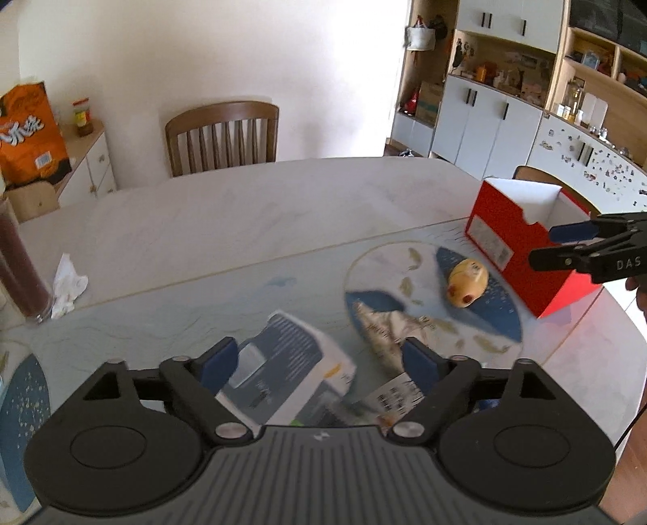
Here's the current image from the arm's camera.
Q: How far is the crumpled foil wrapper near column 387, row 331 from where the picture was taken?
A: Its depth is about 266 mm.
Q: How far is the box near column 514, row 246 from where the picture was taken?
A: Its depth is about 381 mm.
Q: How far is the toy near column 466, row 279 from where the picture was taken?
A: Its depth is about 332 mm.
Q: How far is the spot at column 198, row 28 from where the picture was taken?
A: Its depth is about 760 mm.
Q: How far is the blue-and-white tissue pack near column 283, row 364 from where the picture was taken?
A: Its depth is about 228 mm.
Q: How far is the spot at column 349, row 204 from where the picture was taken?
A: Its depth is about 517 mm.
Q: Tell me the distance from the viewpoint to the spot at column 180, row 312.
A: I'd estimate 310 mm.
